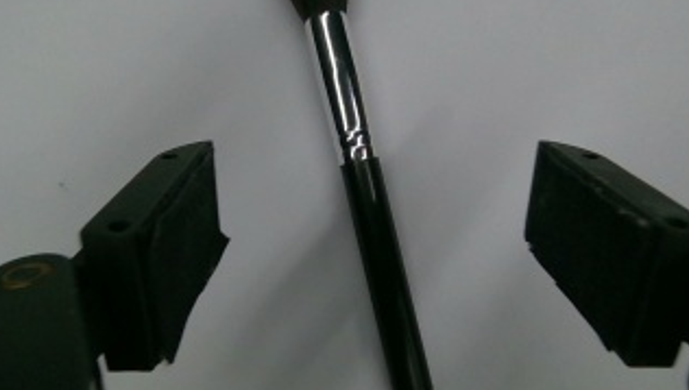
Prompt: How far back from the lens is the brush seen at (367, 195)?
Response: Depth: 140 mm.

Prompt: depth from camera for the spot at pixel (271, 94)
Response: That's 151 mm.

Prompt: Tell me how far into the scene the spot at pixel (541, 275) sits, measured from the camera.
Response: The spot at pixel (541, 275) sits about 150 mm away.

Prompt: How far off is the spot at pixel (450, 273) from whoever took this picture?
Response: It's 150 mm away.

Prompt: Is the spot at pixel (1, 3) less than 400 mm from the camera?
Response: yes

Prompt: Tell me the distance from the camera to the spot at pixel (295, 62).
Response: It's roughly 152 mm from the lens.

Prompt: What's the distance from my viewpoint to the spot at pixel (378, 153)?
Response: Somewhere near 151 mm.

